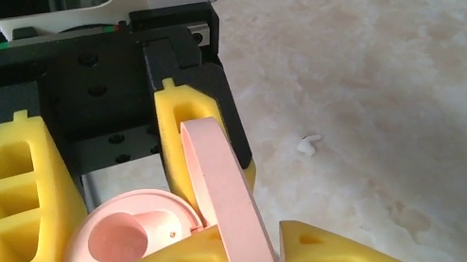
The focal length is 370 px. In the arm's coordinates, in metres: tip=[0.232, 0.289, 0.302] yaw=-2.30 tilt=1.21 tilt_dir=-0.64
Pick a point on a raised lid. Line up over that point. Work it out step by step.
Raised lid: pixel (225, 188)
Going straight down, the gripper lands at: (270, 238)
Error right in the image ~ -0.003 m
Error up in the image ~ 0.000 m
Image right, in the arm's axes = (cos(yaw), sin(yaw)) = (cos(-2.30), sin(-2.30)) = (-0.666, -0.746)
Image up, in the arm's axes = (-sin(yaw), cos(yaw)) = (0.746, -0.666)
Move = error right * image right + error up * image up = -0.003 * (-0.666, -0.746) + 0.000 * (0.746, -0.666) = (0.002, 0.002) m
New position = tip + move = (0.232, 0.289) + (0.002, 0.002) = (0.234, 0.291) m
Length of the move = sqrt(0.002**2 + 0.002**2) = 0.003 m
Lined up before the move (within 0.02 m)? 0.003 < 0.02, so yes
